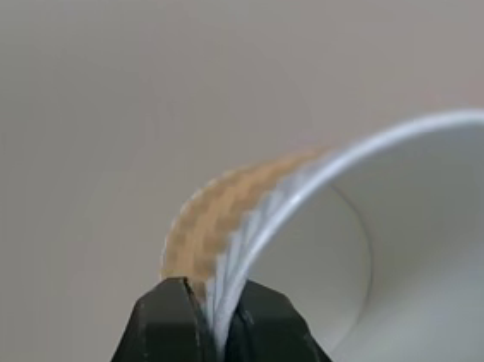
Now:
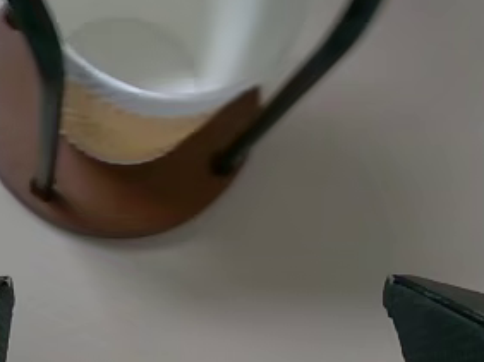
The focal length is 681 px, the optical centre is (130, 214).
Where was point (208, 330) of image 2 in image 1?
out of view
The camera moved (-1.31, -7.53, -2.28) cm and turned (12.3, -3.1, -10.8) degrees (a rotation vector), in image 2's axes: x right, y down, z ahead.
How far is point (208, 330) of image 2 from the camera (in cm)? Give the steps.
In image 1: out of view, so can't triangulate
Depth ≈ 24.2 cm
